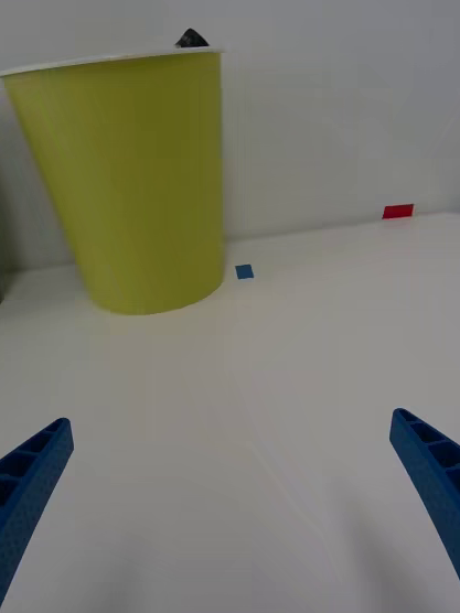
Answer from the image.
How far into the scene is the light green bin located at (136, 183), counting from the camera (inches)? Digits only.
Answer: 14.6
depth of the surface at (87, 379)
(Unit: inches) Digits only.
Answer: 14.0
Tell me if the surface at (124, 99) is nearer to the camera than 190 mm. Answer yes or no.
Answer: No
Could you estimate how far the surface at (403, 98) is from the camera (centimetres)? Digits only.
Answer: 53.6
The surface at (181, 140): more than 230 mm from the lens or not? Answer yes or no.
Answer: Yes
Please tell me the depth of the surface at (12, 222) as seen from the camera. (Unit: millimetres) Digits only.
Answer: 551
